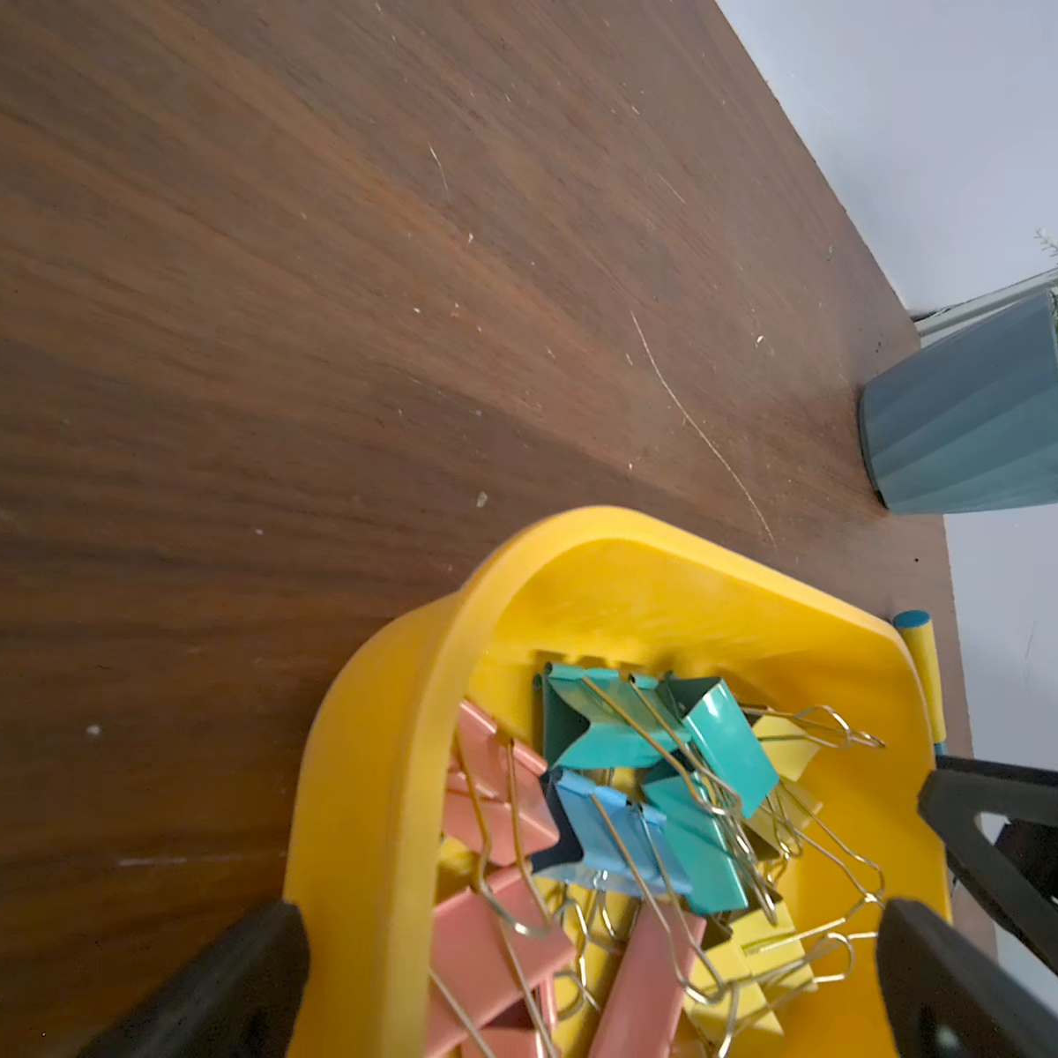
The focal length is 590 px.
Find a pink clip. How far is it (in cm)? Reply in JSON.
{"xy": [644, 1004], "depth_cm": 17.1}
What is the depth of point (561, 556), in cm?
11.8
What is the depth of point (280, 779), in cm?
12.3
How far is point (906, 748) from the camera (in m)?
0.245
